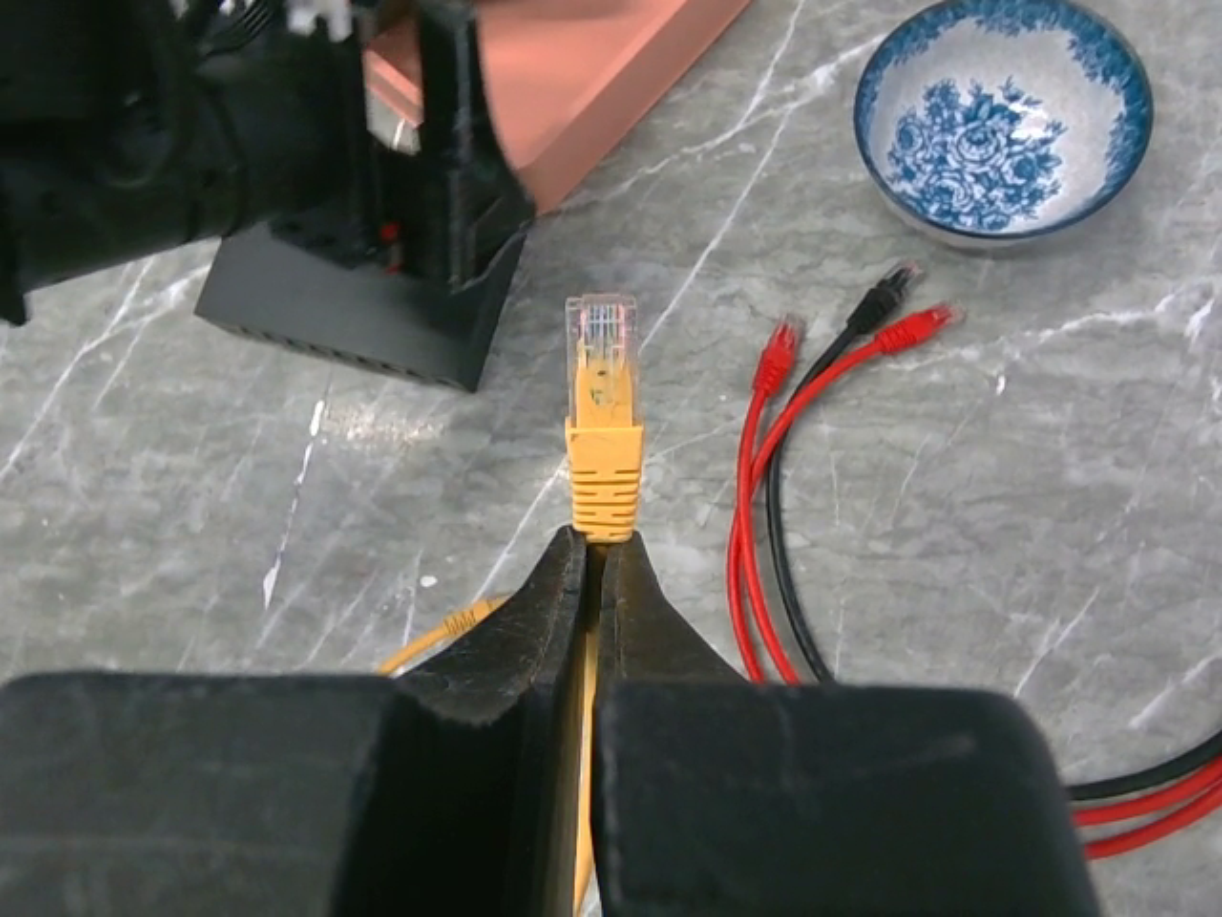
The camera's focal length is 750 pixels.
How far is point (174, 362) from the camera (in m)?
0.42
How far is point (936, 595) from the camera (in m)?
0.34
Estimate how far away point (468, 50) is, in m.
0.25
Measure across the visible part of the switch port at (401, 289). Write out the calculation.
Real size ≈ 16.1 cm
Edge pixels: (220, 248), (501, 312)
Size in pixels = √((501 - 220)² + (312 - 248)²) = 288 px
